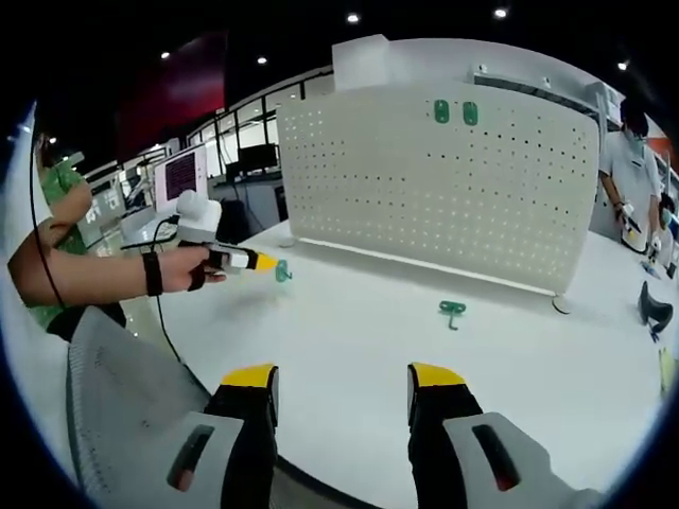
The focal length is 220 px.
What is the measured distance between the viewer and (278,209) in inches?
87.53

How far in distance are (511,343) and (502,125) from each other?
34.9 centimetres

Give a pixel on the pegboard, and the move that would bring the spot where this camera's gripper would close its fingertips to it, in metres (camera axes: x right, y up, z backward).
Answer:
(446, 180), offset (0.175, 0.203, -0.228)

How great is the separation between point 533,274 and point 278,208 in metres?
2.24

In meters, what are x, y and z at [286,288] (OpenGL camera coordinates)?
(-0.108, -0.051, -0.423)

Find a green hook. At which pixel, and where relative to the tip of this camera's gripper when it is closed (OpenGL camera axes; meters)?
(282, 274), offset (-0.122, 0.034, -0.278)

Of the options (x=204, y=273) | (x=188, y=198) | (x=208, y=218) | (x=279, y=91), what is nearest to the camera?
(x=188, y=198)

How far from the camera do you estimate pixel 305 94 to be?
125.75 inches

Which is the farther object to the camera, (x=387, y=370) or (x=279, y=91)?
(x=279, y=91)

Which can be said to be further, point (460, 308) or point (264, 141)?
point (264, 141)

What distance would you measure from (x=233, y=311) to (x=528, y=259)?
0.57m

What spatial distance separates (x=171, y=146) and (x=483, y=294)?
5.97 metres

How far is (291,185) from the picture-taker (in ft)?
1.80

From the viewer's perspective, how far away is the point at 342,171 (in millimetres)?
457

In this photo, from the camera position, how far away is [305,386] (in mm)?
240

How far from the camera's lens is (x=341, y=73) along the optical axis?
2.12 metres

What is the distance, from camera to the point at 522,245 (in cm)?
32.2

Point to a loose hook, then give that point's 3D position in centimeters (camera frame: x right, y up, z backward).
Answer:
(452, 312), at (17.5, -7.9, -32.2)

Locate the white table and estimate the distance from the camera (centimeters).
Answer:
(351, 350), 28.7 centimeters

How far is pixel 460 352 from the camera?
0.850 ft

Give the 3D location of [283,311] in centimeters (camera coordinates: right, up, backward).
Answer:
(-10.1, -8.3, -36.8)
